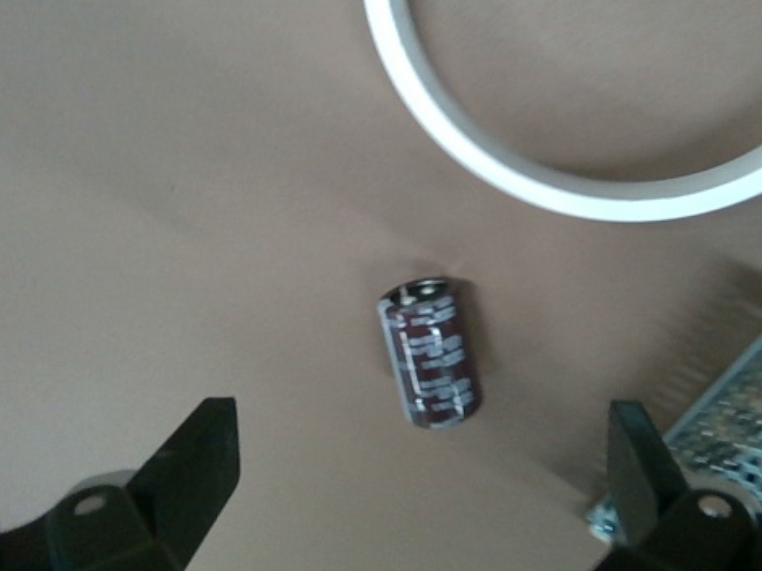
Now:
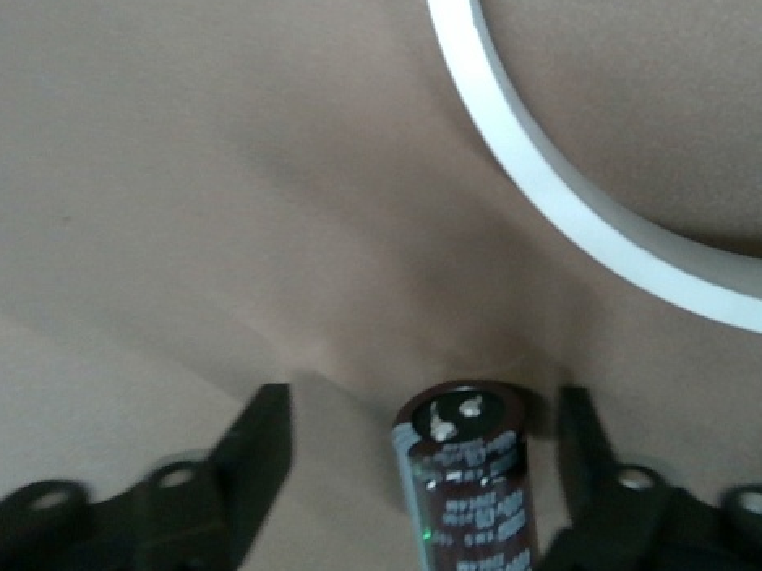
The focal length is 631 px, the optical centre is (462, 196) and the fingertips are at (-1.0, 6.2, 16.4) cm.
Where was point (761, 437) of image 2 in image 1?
[626, 305]
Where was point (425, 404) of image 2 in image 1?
[399, 289]
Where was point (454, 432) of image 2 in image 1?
[415, 300]
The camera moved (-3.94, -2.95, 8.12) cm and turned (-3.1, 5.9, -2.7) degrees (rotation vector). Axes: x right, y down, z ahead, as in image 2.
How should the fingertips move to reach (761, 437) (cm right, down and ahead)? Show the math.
Same point in image 1: (626, 305)
Lens distortion: small
Without the rotation = (626, 305) rotated by (3.1, -5.9, 2.7) degrees = (553, 274)
Shift in x = 553 − 761 = -208 px
Pixels from centre = 553 − 462 = 91 px
Depth = (focal length × move right − pixels from centre × move ahead) ÷ shift = (631 × (-3.94) − 91 × 8.12) ÷ (-208) = (-2486.14 − 738.92) ÷ (-208) = -3225.06 ÷ (-208) = 15.5 cm
Right of the camera = (x − centre x) × depth ÷ focal length = (761 − 462) × 15.5 ÷ 631 = 7.3 cm
Down from the camera = (y − centre y) × depth ÷ focal length = (437 − 196) × 15.5 ÷ 631 = 5.9 cm
From the fingertips = (right, down, depth) − fingertips = (7.3, 5.9, 15.5) − (-1.0, 6.2, 16.4) = (8.3, -0.3, -0.9) cm
Is that point where the fingertips would close? no
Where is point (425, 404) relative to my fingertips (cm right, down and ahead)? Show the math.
Same point in image 1: (399, 289)
Lens distortion: small
Without the rotation = (399, 289) rotated by (3.1, -5.9, 2.7) degrees = (330, 251)
Shift in y = 251 − 404 = -153 px
Pixels from centre = 251 − 196 = 55 px
Depth = (focal length × move down − pixels from centre × move ahead) ÷ shift = (631 × (-2.95) − 55 × 8.12) ÷ (-153) = (-1861.45 − 446.6) ÷ (-153) = -2308.05 ÷ (-153) = 15.1 cm
Right of the camera = (x − centre x) × depth ÷ focal length = (425 − 462) × 15.1 ÷ 631 = -0.9 cm
Down from the camera = (y − centre y) × depth ÷ focal length = (404 − 196) × 15.1 ÷ 631 = 5.0 cm
From the fingertips = (right, down, depth) − fingertips = (-0.9, 5.0, 15.1) − (-1.0, 6.2, 16.4) = (0.1, -1.2, -1.3) cm
Is that point where the fingertips would close? maybe
